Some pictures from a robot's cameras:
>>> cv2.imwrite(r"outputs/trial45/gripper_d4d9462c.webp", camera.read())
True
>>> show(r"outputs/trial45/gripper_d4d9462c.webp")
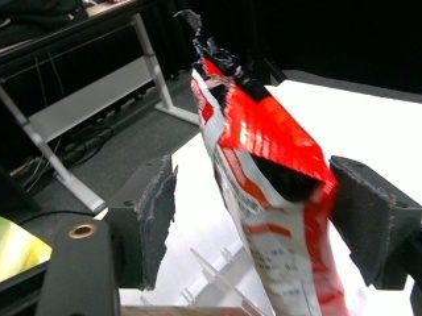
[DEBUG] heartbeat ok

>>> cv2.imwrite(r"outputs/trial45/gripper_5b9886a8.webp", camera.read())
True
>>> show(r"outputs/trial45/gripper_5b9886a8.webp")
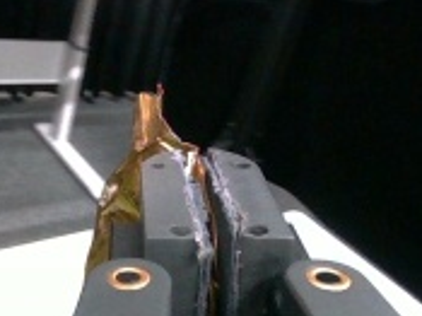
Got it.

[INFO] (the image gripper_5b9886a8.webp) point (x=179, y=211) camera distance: 0.3ft
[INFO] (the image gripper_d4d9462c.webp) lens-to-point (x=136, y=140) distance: 5.8ft
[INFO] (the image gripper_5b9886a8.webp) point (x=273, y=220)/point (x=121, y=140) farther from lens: Point (x=121, y=140)
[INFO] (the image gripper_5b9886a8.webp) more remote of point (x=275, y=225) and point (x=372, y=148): Point (x=372, y=148)
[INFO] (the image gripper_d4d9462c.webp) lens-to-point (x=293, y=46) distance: 4.8ft
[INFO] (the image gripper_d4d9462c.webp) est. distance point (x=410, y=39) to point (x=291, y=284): 4.3ft
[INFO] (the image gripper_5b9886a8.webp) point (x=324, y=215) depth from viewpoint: 5.3ft
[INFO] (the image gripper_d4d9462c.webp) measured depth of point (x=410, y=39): 3.5ft
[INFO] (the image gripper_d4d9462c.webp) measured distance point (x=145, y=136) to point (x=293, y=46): 3.2ft
